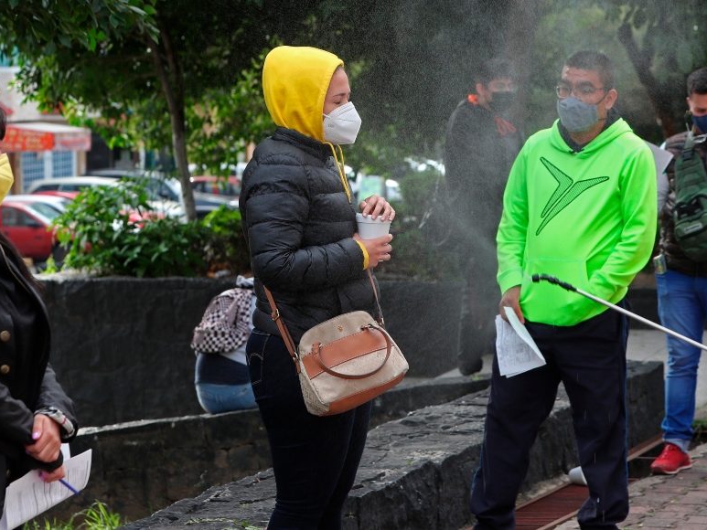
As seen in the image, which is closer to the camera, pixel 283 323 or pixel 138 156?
pixel 283 323

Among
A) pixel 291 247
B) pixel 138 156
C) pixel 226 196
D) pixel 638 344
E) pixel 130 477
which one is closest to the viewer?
pixel 291 247

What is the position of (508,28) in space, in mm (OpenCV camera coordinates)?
(1034, -1582, 7186)

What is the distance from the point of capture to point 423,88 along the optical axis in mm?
7619

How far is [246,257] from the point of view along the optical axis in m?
9.35

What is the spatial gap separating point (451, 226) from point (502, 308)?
8.45 ft

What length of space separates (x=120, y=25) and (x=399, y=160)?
19.2 ft

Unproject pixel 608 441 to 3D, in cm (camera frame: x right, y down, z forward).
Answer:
(95, 66, 401)

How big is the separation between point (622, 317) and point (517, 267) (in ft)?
1.44

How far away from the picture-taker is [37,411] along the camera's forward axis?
8.87ft

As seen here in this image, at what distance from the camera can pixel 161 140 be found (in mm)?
11105

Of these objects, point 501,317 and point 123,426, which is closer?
point 501,317

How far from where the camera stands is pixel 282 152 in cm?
317

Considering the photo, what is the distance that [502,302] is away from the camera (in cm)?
407

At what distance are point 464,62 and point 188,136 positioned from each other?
14.2 ft

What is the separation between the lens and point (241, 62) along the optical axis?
7969 millimetres

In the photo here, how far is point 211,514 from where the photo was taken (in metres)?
3.79

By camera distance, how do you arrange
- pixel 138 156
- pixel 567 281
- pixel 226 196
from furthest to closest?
pixel 226 196
pixel 138 156
pixel 567 281

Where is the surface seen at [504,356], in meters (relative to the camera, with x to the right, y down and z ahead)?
(0.57, 0.34, 4.02)

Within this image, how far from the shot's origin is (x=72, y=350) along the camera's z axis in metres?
9.41

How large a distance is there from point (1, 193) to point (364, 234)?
1091 mm

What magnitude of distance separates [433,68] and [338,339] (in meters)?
4.39

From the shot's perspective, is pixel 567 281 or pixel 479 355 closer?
pixel 567 281
